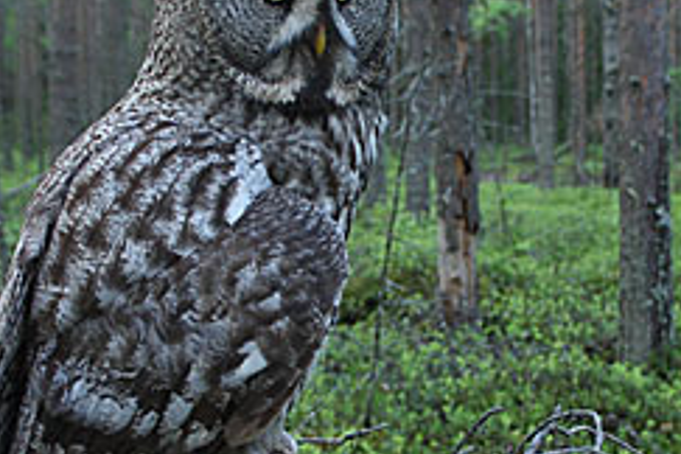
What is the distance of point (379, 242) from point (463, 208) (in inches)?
131

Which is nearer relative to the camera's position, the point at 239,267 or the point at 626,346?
the point at 239,267

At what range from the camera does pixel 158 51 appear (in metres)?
2.45

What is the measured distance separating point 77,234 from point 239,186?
0.36 meters

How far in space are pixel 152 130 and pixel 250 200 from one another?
283mm

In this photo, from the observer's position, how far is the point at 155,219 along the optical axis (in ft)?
6.94

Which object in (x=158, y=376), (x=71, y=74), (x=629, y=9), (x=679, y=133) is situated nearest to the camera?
(x=158, y=376)

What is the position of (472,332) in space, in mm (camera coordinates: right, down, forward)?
(1137, 900, 7961)

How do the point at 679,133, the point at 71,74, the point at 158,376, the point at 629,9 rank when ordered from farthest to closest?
1. the point at 679,133
2. the point at 71,74
3. the point at 629,9
4. the point at 158,376

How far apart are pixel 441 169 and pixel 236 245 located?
20.1 feet

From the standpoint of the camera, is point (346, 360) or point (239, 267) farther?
point (346, 360)

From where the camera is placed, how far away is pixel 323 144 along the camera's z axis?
7.96 feet

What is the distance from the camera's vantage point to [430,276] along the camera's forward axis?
32.3ft

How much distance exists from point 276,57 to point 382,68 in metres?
0.35

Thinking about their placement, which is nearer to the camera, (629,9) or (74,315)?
(74,315)

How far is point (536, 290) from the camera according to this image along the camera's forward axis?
31.4 ft

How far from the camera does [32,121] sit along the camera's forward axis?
3241cm

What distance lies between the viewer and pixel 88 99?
2365cm

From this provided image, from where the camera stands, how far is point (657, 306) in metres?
7.44

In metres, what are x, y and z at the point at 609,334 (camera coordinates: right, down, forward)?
(2.38, 0.95, 8.06)

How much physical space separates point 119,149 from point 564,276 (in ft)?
27.7

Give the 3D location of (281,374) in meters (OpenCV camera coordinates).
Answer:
(-0.12, 0.33, 2.11)

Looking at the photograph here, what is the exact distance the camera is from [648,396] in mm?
6518
